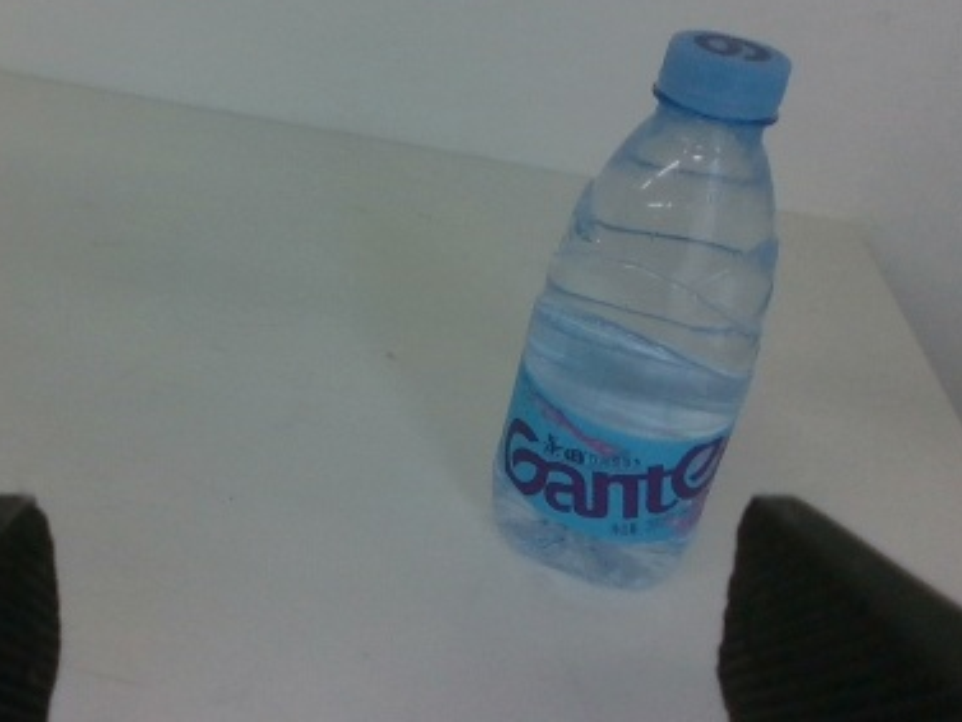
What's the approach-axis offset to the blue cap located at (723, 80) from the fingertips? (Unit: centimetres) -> Around 18.8 cm to go.
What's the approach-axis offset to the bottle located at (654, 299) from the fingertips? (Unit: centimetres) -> Around 19.0 cm to go.
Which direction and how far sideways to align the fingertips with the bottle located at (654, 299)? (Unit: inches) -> Estimate: 3.1 in to the right.
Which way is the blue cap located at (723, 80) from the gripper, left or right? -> The blue cap located at (723, 80)? right.
